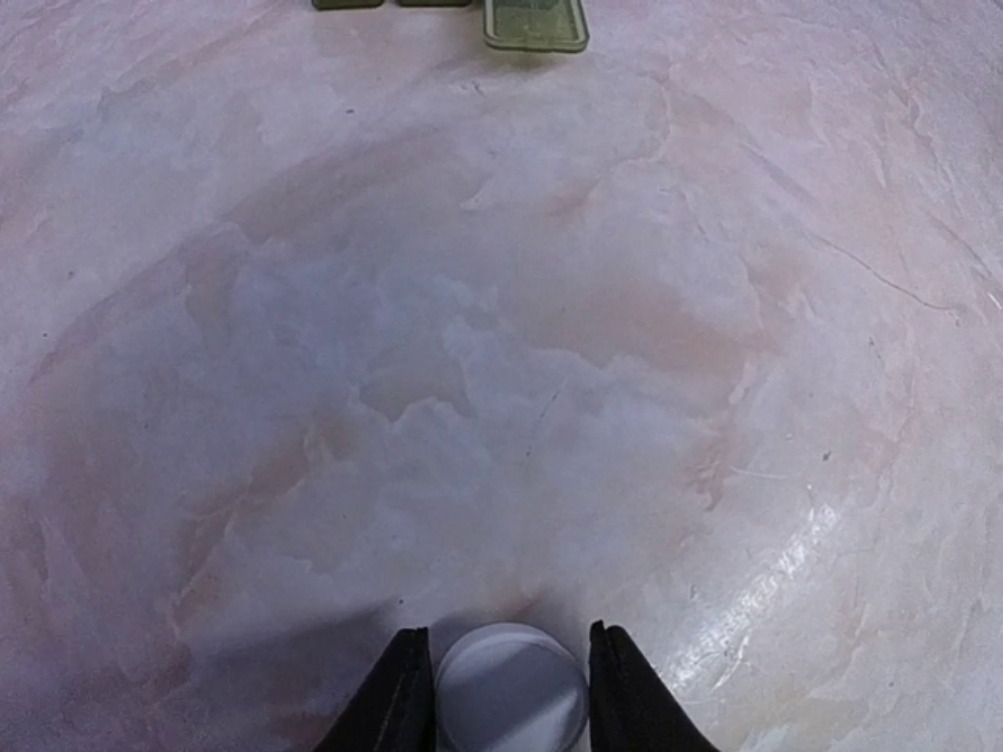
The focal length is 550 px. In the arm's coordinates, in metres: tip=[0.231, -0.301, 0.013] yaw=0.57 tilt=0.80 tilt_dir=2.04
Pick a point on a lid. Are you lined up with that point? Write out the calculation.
Lid: at (510, 688)
Where the gripper would land, going straight down: (510, 650)
Gap right in the image ≈ -0.001 m
Gap up in the image ≈ -0.007 m
Image right, in the arm's axes = (cos(yaw), sin(yaw)) = (cos(0.57), sin(0.57)) = (0.842, 0.540)
Image up, in the arm's axes = (-sin(yaw), cos(yaw)) = (-0.540, 0.842)
Move = gap right * image right + gap up * image up = -0.001 * (0.842, 0.540) + (-0.007) * (-0.540, 0.842) = (0.003, -0.006) m
New position = tip + move = (0.231, -0.301) + (0.003, -0.006) = (0.234, -0.307) m
Length of the move = sqrt(0.003^2 + (-0.006)^2) = 0.007 m
Lined up (within 0.02 m)? 0.007 < 0.02, so yes
